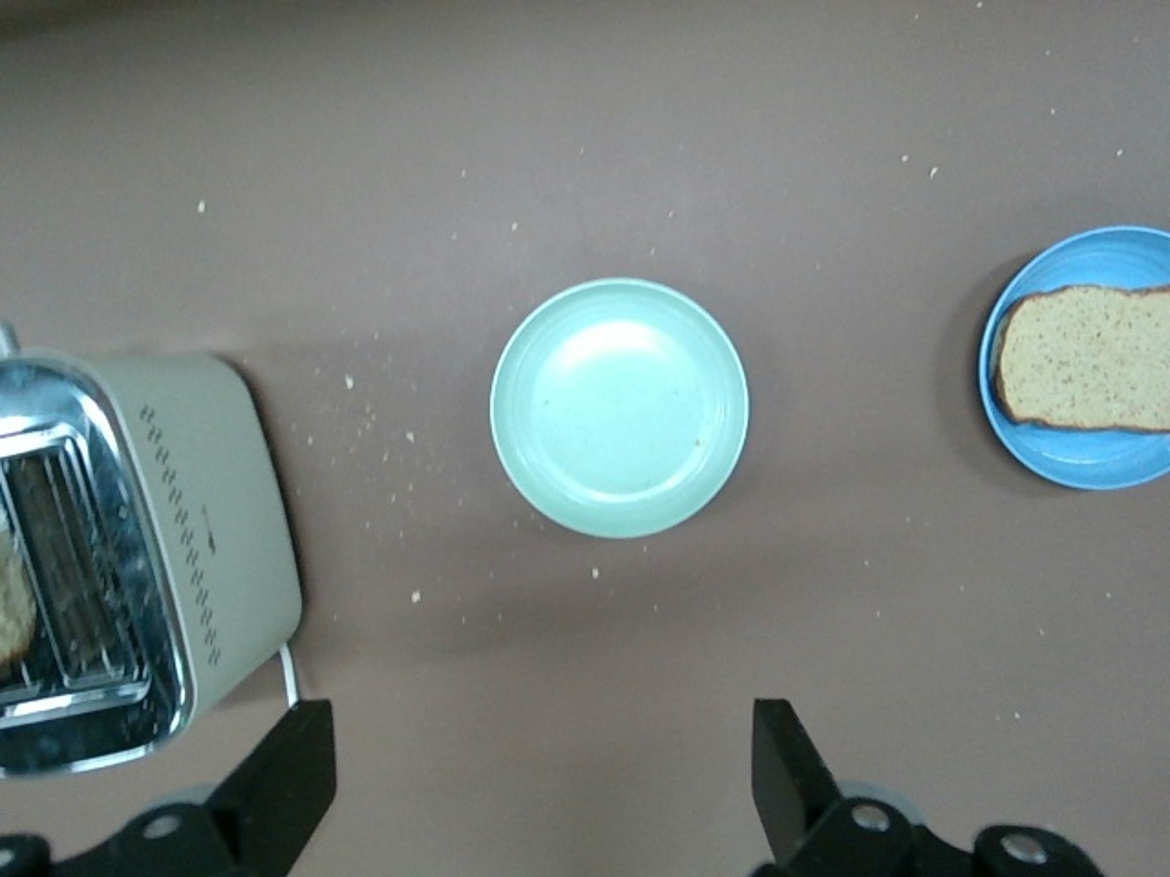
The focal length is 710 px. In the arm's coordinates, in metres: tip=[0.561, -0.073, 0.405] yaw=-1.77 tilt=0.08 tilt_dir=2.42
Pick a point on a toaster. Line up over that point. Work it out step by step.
Toaster: pixel (112, 547)
Spot straight below the gripper: (598, 444)
Error right in the picture: about -0.273 m
Error up in the picture: about -0.029 m
Picture right, in the arm's axes = (cos(yaw), sin(yaw)) = (cos(-1.77), sin(-1.77)) = (-0.198, -0.980)
Picture up, in the arm's axes = (-sin(yaw), cos(yaw)) = (0.980, -0.198)
Move = error right * picture right + error up * picture up = -0.273 * (-0.198, -0.980) + (-0.029) * (0.980, -0.198) = (0.026, 0.273) m
Goal = tip + move = (0.561, -0.073) + (0.026, 0.273) = (0.587, 0.200) m
Length of the move = sqrt(0.026^2 + 0.273^2) = 0.274 m
Lined up before the move (within 0.02 m)? 0.274 >= 0.02, so no
